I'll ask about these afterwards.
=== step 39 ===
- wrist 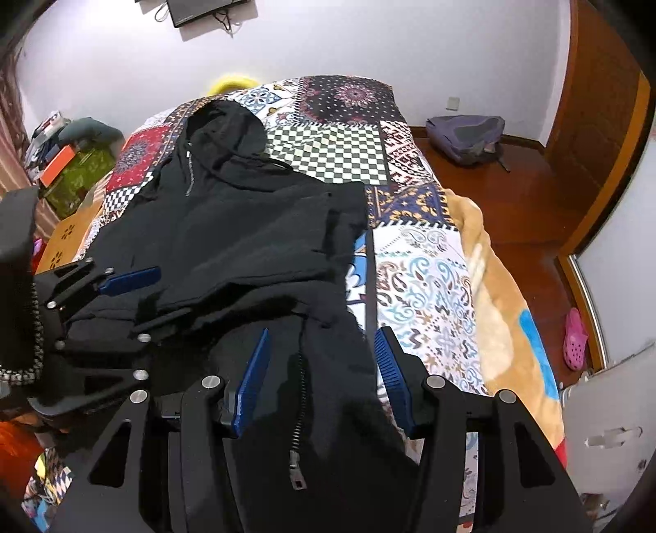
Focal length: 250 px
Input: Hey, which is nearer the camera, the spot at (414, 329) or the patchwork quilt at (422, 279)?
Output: spot at (414, 329)
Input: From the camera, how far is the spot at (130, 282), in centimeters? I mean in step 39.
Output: 16.3
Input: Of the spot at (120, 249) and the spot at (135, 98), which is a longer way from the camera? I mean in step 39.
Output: spot at (135, 98)
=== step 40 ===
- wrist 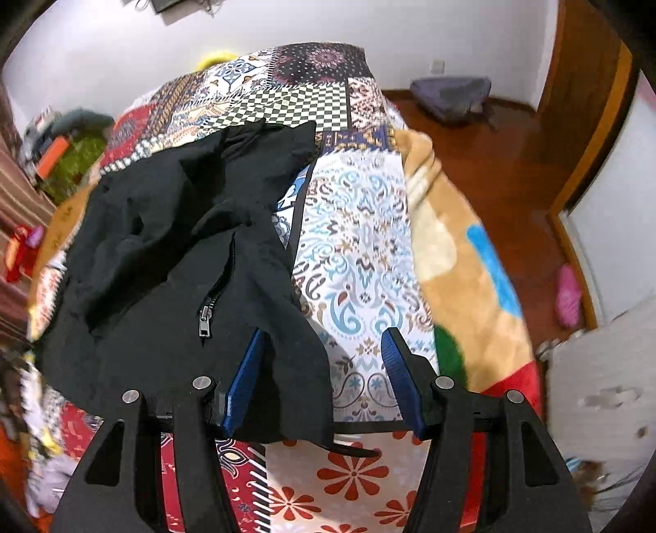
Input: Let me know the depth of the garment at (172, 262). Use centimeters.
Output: 18.9
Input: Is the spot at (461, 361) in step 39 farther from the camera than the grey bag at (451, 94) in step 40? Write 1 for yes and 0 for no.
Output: 0
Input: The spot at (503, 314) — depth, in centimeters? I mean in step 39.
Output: 19.5
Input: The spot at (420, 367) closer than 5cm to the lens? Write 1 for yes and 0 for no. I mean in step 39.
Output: 0
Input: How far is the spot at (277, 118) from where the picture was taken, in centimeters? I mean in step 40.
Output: 41.1
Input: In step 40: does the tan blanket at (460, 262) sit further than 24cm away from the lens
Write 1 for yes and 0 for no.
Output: 0
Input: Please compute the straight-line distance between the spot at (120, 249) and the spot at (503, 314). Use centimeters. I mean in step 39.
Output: 50.0
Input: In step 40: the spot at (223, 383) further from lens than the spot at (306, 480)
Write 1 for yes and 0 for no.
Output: 0
